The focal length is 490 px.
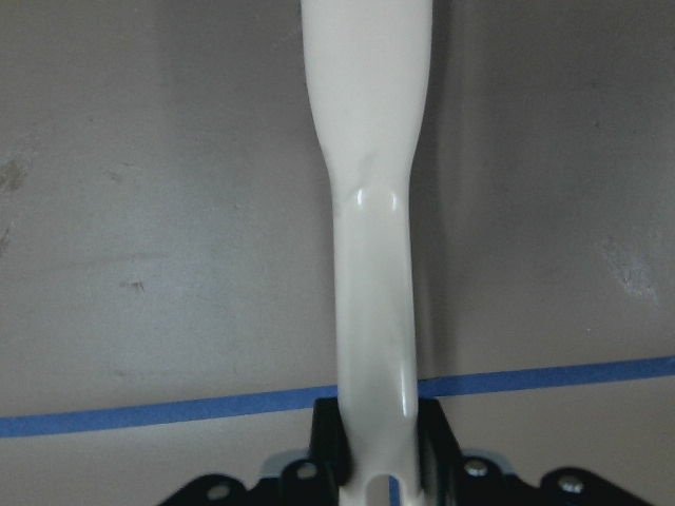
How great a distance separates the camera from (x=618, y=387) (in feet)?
0.75

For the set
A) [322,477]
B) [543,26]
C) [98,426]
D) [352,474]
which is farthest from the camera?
[98,426]

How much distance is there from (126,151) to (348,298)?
0.375 feet

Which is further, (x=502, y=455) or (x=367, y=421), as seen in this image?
(x=502, y=455)

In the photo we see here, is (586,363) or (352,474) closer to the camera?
(352,474)

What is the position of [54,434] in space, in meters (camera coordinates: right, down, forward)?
(-0.127, 0.081, 0.217)

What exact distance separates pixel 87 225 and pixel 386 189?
12.9 centimetres

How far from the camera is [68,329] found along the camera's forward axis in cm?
20.7

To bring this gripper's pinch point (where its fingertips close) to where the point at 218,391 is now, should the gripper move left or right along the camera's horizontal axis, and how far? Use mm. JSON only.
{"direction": "left", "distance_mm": 65}

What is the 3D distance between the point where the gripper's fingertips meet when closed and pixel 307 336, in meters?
0.06

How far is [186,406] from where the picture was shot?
0.713ft

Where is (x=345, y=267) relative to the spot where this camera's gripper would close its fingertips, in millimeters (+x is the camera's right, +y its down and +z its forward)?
(-10, -54, -17)

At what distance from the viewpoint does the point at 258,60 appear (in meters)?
0.19

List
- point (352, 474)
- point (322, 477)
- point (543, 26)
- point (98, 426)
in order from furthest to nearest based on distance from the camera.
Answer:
point (98, 426) > point (543, 26) > point (352, 474) > point (322, 477)

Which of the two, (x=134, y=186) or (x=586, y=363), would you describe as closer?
(x=134, y=186)

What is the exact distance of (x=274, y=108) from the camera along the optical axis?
7.60 inches

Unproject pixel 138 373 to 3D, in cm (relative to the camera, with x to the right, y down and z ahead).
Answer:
(-8.7, 5.2, 21.3)

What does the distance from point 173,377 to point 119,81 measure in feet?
0.41

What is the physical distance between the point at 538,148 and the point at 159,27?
0.513 ft

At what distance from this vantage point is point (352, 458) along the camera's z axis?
13.6 centimetres

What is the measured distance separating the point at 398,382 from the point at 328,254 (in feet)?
0.27

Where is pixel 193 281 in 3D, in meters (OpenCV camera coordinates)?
(-0.061, 0.012, 0.206)

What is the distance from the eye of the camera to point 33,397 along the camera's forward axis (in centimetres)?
21.2

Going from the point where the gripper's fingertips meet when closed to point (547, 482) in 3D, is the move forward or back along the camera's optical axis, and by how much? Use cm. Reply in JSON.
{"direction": "back", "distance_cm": 5.4}

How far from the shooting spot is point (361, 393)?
0.14 m

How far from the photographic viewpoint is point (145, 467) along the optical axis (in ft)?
0.73

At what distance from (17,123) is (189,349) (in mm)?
112
